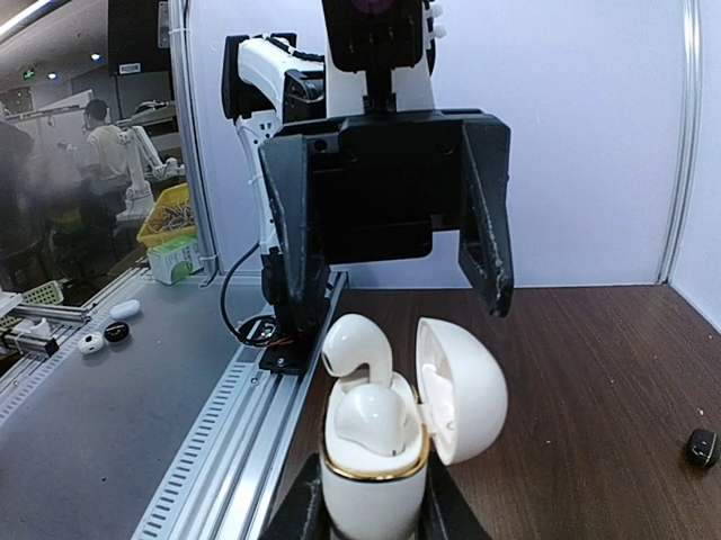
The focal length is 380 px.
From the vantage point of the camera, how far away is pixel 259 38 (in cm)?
39.9

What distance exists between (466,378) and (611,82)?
0.743 m

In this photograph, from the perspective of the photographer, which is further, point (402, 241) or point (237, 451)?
point (237, 451)

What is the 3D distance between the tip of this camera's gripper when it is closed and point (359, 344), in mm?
36

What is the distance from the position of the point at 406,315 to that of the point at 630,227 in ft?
1.680

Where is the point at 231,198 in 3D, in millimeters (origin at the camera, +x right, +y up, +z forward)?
(-271, 138, 731)

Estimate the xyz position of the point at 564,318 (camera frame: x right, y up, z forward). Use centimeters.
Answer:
(33.1, -8.6, 57.5)

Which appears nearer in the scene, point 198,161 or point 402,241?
point 402,241

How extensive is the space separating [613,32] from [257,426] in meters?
0.862

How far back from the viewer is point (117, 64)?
0.614 meters

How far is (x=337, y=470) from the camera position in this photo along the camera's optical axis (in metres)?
0.063

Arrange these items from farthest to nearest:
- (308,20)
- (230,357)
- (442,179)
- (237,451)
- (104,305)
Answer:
(104,305)
(308,20)
(230,357)
(237,451)
(442,179)

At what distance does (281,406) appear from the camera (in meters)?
0.442

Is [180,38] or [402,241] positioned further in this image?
[180,38]

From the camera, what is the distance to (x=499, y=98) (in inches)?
23.61

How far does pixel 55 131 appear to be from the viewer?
7.447ft

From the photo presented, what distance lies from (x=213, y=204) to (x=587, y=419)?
749 mm

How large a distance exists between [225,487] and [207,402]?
0.142m

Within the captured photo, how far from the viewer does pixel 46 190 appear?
223.4 cm

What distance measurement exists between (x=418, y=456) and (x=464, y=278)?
67.2 centimetres

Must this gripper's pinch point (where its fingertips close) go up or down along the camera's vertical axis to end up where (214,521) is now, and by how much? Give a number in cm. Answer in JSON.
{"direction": "down", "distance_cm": 19.1}

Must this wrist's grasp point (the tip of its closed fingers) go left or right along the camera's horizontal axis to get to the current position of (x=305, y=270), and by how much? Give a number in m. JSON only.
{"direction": "left", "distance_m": 0.019}

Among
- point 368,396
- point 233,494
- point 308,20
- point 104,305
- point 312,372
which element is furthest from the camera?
point 104,305

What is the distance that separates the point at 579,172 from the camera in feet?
2.083

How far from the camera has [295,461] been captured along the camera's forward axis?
368 mm

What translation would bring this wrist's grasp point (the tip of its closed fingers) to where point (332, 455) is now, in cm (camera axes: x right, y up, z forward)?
(-0.8, 1.9, -2.6)

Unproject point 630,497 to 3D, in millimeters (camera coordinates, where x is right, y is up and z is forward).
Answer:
(266, -233, 271)
